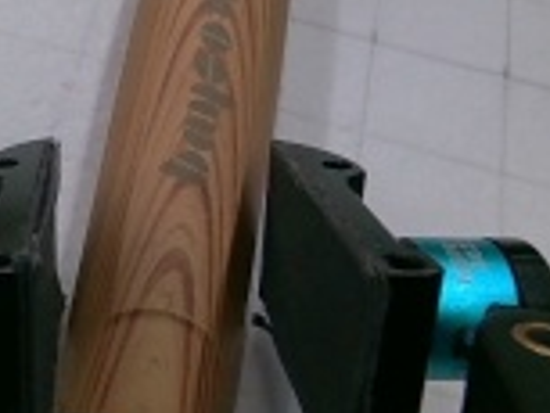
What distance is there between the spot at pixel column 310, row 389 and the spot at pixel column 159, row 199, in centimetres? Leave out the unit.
3.1
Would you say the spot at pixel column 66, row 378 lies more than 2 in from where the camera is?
yes
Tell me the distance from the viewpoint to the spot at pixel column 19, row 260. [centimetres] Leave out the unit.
6.6
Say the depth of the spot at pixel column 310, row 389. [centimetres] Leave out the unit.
8.6
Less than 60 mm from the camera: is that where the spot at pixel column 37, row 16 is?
no
